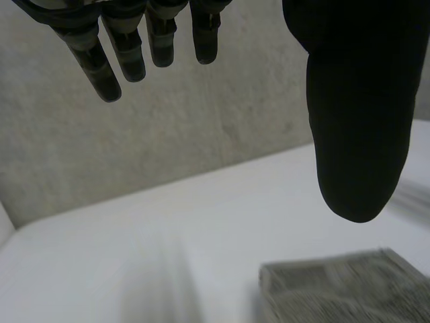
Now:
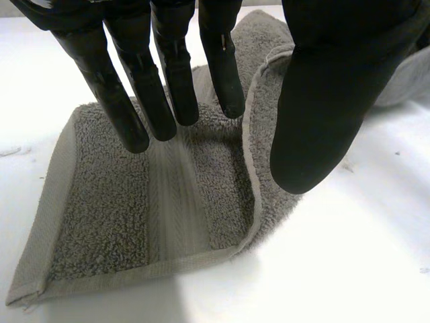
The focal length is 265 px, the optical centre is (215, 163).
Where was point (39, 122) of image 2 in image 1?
out of view
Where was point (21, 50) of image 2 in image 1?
[89, 265]
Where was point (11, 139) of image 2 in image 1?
out of view
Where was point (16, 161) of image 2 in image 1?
out of view
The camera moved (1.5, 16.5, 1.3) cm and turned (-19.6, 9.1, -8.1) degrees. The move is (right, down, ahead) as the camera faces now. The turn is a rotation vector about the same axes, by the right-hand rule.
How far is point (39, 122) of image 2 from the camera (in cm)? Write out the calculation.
Same point in image 1: out of view, so can't triangulate
Depth by eye ≈ 25.5 cm
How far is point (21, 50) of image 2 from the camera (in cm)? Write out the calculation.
Same point in image 1: (89, 265)
Lens distortion: small
Corrected for the turn = (89, 265) rotated by (19.6, -9.1, 8.1) degrees = (35, 153)
Disparity in y = 153 - 50 = 103 px
Pixels from centre = 153 - 163 = -10 px
Depth = (focal length × move down - pixels from centre × move ahead) / disparity = (265 × 16.5 - (-10) × 1.3) / 103 = (4372.5 - (-13)) / 103 = 4385.5 / 103 = 42.6 cm
